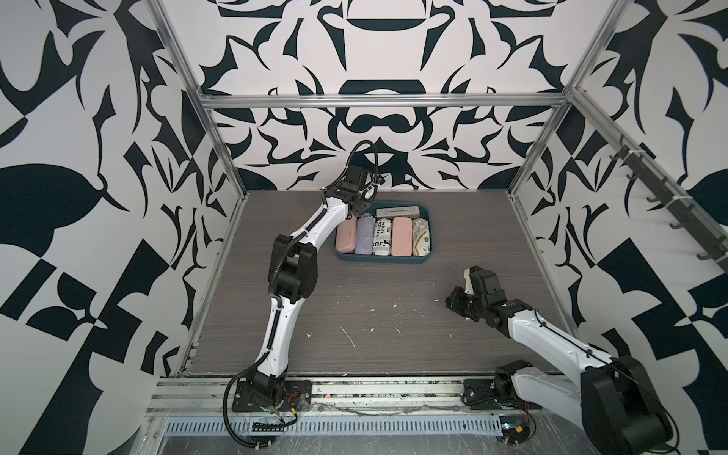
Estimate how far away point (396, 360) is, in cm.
81.7
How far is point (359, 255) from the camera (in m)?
0.967
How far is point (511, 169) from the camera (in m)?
1.204
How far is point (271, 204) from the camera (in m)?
1.234
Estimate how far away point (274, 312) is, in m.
0.623
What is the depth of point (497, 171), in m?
1.210
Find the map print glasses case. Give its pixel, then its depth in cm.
(421, 240), 99.0 cm
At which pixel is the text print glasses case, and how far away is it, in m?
(381, 241), 0.988 m
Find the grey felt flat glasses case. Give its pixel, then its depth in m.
(413, 211), 1.052 m
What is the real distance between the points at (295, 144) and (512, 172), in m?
0.904
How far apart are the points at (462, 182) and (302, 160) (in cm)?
68.6
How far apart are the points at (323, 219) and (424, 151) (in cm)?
62.9
